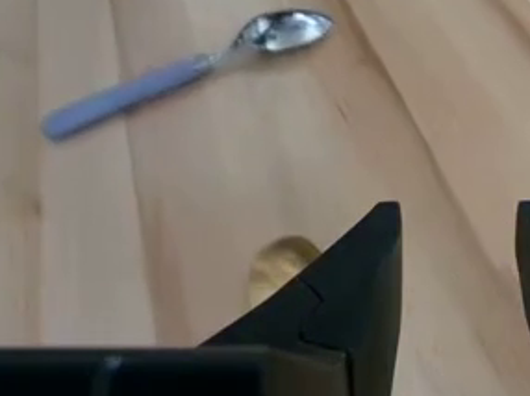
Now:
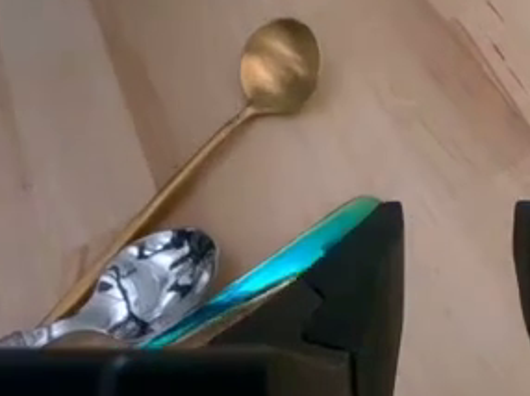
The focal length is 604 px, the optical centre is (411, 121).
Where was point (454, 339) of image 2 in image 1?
out of view
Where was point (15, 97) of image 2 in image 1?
[46, 302]
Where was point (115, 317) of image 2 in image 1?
out of view
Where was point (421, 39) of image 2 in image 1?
[470, 289]
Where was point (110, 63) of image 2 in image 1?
[146, 275]
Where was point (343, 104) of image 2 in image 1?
hidden
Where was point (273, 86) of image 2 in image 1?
hidden
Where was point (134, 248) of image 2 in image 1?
out of view
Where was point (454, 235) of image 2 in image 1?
out of view
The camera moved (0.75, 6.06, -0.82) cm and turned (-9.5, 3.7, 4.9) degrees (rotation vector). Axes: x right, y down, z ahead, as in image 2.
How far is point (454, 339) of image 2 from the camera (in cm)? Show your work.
In image 1: out of view, so can't triangulate
Depth by eye ≈ 19.9 cm
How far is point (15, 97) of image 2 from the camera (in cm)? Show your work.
In image 1: (46, 302)
Lens distortion: small
Without the rotation = (46, 302) rotated by (9.5, -3.7, -4.9) degrees = (19, 234)
Shift in y = 234 - 97 = 137 px
Pixels from centre = 234 - 121 = 113 px
Depth = (focal length × move down - pixels from centre × move ahead) / shift = (604 × 6.06 - 113 × (-0.82)) / 137 = (3660.24 - (-92.66)) / 137 = 3752.9 / 137 = 27.4 cm
